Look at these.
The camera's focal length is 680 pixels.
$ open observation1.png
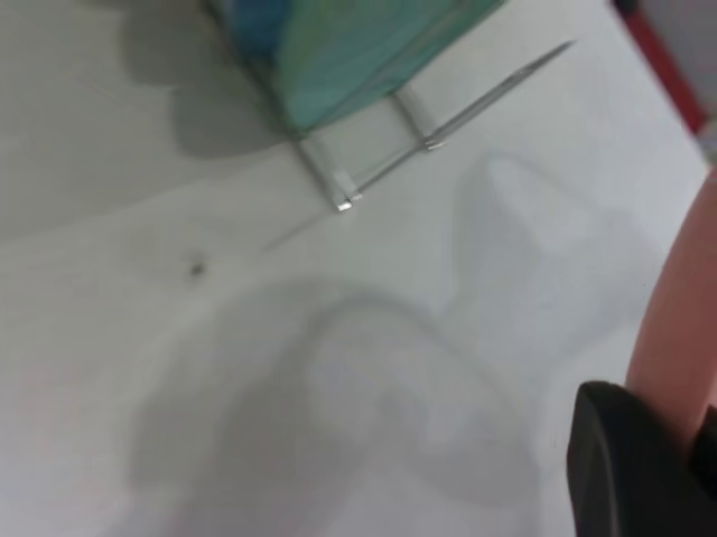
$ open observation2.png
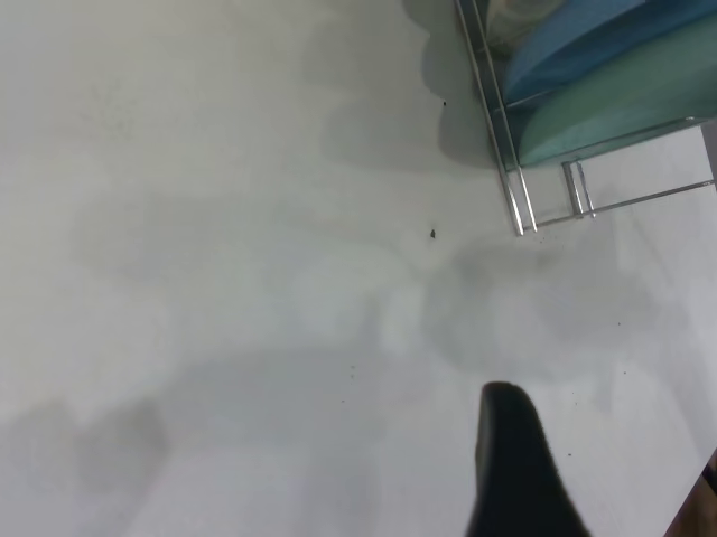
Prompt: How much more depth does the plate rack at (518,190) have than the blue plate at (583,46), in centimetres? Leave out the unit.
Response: 9

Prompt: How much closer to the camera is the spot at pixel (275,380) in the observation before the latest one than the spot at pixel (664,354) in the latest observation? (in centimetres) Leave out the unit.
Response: 23

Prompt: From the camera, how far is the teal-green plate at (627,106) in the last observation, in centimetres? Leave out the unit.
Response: 31

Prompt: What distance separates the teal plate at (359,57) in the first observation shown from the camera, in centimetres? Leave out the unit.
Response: 26

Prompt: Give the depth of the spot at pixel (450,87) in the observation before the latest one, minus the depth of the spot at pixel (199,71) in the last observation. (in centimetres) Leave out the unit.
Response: 13

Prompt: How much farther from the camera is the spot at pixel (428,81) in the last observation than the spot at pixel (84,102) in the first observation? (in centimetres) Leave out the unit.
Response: 9

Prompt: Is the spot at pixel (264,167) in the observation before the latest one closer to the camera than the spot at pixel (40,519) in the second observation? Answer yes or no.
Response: no

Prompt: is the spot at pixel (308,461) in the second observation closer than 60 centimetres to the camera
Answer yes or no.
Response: yes

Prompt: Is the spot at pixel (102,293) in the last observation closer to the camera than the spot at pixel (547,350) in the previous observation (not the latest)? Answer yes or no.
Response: yes

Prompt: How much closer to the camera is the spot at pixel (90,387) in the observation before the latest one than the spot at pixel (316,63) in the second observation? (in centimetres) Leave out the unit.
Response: 7

